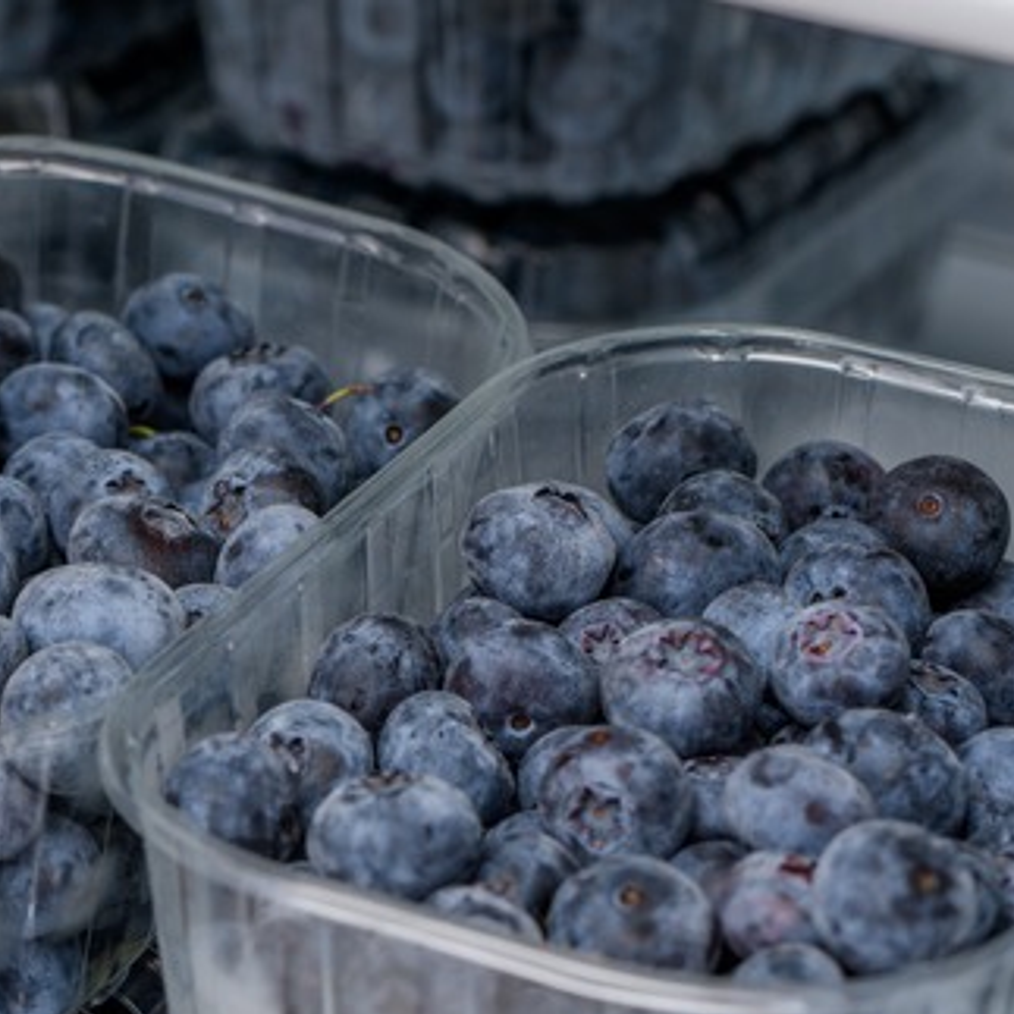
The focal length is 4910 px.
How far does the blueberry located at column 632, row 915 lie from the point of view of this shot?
0.476 m
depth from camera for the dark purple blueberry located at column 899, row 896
0.472 m
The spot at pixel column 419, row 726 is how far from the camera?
0.513 m
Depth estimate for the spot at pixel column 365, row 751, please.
0.514 m
